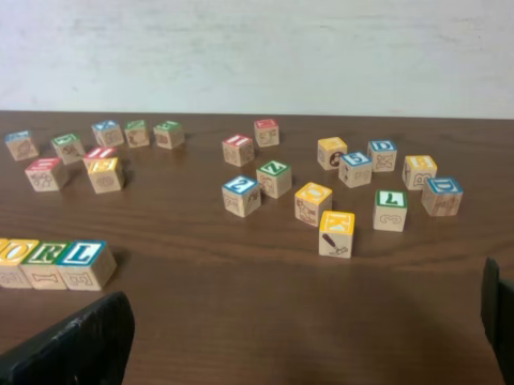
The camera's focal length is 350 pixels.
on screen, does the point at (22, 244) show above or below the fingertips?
above
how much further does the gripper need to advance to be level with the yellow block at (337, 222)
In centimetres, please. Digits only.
21
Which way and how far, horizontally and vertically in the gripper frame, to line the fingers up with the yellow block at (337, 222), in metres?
0.03 to the right, 0.09 down
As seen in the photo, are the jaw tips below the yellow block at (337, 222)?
yes
